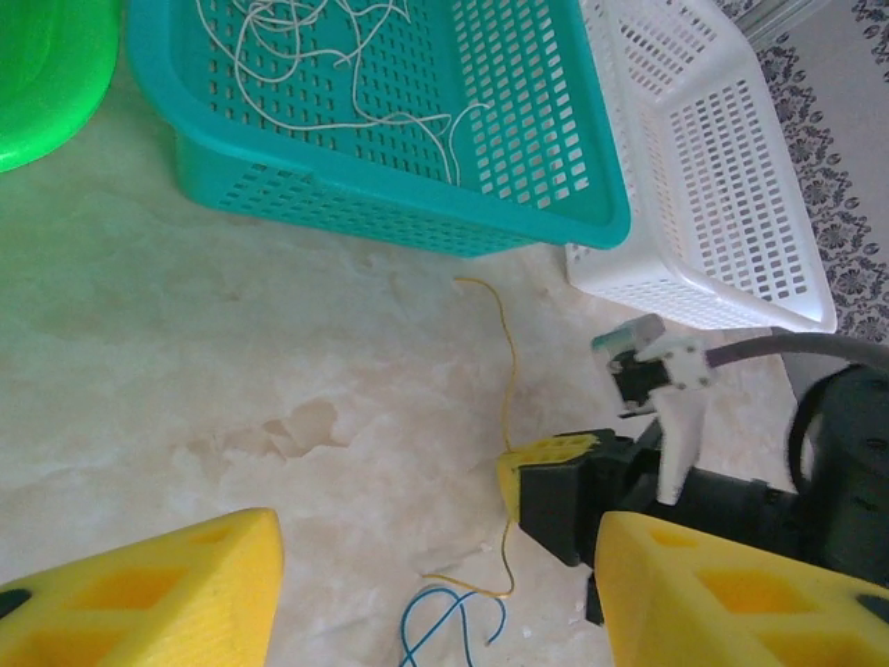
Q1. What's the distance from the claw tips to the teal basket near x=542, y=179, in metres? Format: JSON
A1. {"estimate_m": 0.301}

